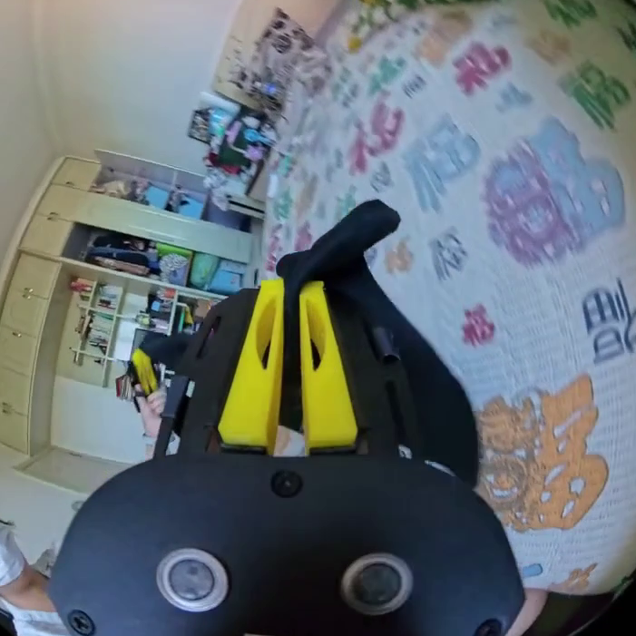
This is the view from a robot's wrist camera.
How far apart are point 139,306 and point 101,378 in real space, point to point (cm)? roughly 102.0cm
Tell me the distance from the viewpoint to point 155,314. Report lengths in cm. roughly 249.6cm
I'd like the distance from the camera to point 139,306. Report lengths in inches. roughly 101.9in
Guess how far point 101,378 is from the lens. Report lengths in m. roughly 2.292m
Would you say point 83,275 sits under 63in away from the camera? no
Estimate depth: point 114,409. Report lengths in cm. roughly 229.8cm
